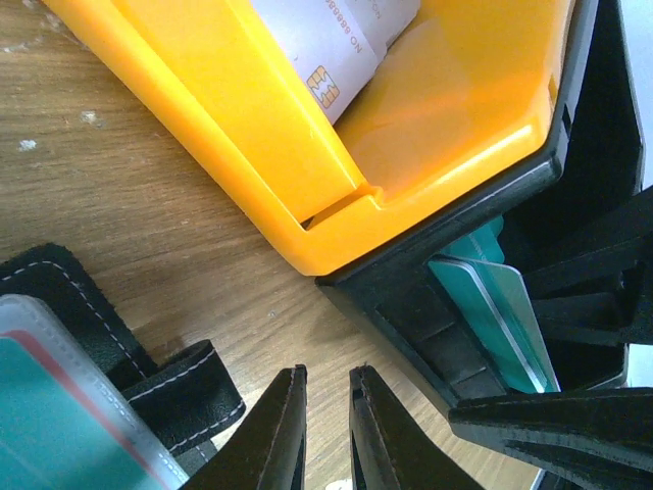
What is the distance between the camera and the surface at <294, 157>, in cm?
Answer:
9
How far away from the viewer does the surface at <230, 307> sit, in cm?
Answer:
12
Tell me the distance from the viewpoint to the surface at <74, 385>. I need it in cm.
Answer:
8
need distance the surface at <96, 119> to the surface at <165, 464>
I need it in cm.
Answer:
8
